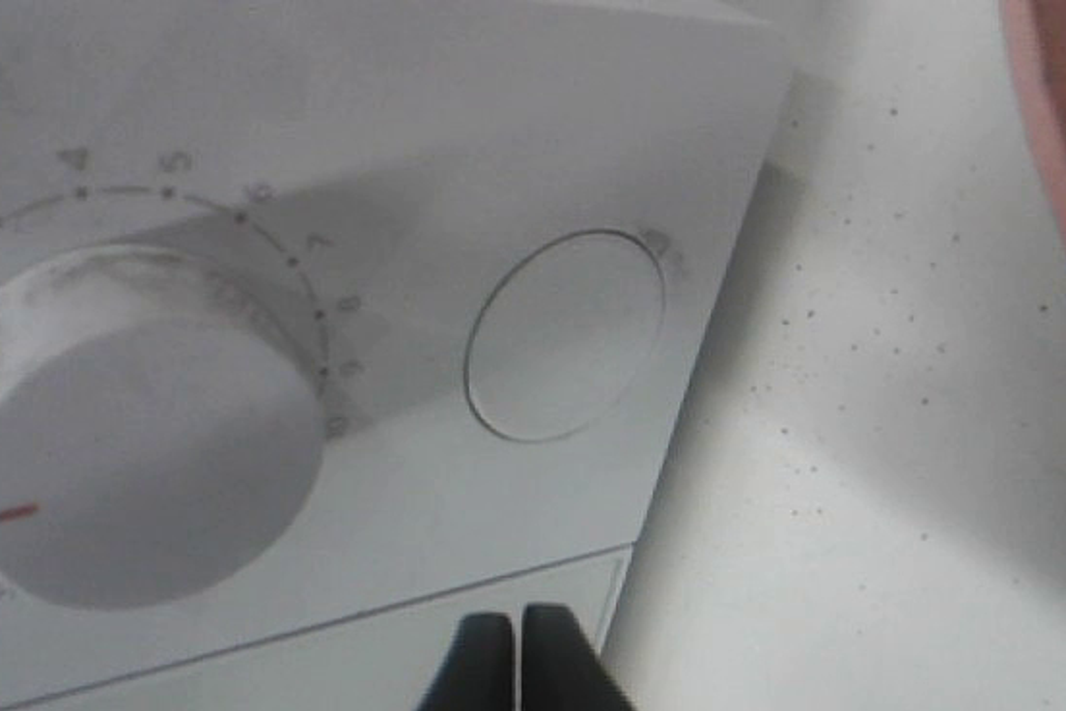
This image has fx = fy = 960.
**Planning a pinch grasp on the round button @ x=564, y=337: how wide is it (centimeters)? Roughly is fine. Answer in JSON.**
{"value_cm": 3}

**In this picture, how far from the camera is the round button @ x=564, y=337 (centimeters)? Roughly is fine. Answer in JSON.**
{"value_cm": 14}

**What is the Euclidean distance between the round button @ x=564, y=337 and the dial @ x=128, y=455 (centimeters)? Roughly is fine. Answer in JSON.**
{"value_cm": 6}

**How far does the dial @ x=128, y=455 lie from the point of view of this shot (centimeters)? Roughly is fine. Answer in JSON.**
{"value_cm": 9}

